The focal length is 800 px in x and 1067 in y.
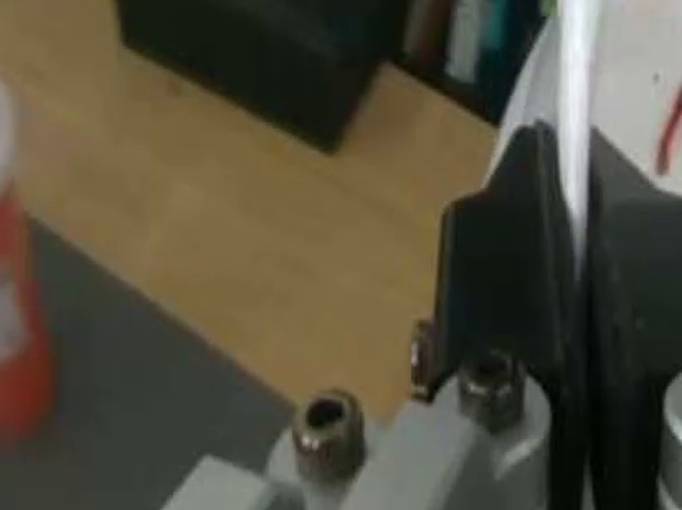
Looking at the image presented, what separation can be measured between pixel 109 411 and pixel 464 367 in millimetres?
503

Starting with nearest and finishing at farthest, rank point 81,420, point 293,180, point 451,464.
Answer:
point 451,464 → point 81,420 → point 293,180

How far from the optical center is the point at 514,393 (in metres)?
0.09

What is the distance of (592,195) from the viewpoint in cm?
11.7

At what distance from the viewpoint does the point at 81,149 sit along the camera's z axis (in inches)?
26.33

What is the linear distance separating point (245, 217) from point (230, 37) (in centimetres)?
10.7

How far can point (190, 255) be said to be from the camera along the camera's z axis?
62.8 centimetres

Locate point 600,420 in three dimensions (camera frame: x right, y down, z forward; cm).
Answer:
(3.3, 1.6, 9.9)

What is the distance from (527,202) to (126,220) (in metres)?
0.56

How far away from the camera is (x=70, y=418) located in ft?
1.84

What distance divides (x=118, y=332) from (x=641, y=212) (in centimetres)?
52.1

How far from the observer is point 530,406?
90 mm

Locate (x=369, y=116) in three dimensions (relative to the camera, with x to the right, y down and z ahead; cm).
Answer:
(2.6, -9.2, 70.9)

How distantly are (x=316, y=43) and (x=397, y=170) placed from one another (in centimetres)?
11.6

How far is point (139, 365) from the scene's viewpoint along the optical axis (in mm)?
581

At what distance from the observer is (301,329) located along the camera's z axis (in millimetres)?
604

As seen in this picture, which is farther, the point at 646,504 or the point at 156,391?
the point at 156,391

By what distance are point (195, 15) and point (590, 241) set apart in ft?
1.90

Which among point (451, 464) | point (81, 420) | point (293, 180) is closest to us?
point (451, 464)

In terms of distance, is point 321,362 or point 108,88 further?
point 108,88

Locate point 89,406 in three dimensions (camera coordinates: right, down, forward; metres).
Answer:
(-0.159, 0.072, 0.566)

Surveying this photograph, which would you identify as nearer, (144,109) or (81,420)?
(81,420)

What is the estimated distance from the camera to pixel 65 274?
614mm
